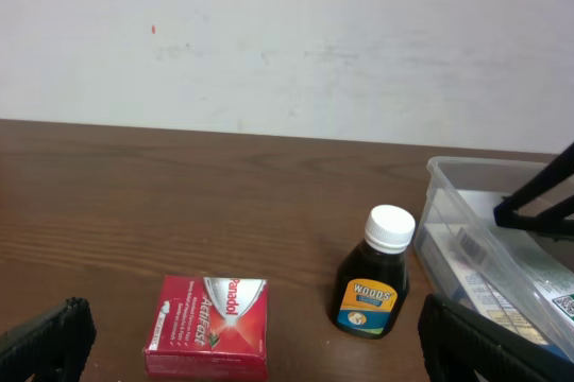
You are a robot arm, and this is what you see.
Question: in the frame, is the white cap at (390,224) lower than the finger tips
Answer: no

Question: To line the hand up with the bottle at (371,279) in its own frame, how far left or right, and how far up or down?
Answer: 89 mm to the right / 92 mm down

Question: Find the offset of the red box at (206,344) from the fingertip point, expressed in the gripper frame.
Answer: 28 mm to the left / 127 mm down / 97 mm forward

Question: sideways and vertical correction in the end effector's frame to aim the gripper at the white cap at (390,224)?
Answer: 95 mm to the right / 48 mm down

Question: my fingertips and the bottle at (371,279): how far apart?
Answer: approximately 177 mm

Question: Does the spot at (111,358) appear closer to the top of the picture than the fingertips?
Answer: no

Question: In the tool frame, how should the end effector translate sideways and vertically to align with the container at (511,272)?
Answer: 186 mm to the right / 84 mm down

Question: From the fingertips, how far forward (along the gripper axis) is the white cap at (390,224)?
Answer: approximately 126 mm

